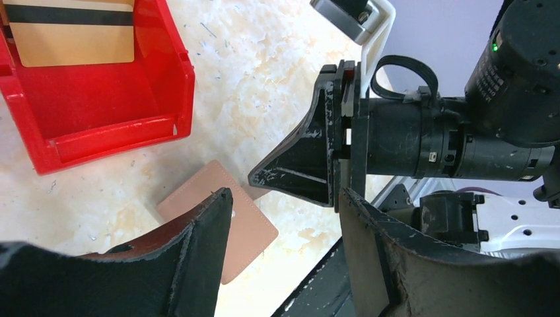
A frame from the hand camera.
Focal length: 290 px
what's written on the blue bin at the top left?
the bin at the top left is red, not blue, and no writing shows on it.
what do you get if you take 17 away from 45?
45 minus 17 is 28.
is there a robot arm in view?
yes, a black robot arm comes in from the right side.
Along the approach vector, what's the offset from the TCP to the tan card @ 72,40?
The forward offset of the tan card @ 72,40 from the gripper's fingertips along the tool axis is 14.5 centimetres.
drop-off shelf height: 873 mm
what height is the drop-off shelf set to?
873 mm
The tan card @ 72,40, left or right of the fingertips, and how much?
To line the gripper up with the tan card @ 72,40, it needs to move 17.8 centimetres left.
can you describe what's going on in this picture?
a black robot arm reaches over a pale speckled surface toward a flat tan piece, with a red open container nearby and dark gripper fingers at the bottom edge.
